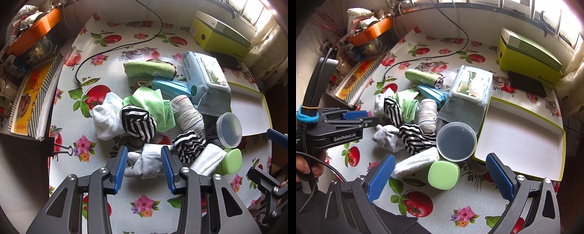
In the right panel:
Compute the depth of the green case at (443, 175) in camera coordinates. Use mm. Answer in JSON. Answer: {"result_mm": 162}
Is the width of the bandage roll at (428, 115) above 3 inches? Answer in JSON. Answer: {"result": false}
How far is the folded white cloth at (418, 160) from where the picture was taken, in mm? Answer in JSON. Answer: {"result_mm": 192}
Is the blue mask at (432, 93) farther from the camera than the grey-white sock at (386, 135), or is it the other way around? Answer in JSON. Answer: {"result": "blue mask"}
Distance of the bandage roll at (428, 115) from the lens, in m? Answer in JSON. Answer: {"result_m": 0.231}
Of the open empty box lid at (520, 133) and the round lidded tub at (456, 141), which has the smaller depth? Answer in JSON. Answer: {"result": "round lidded tub"}
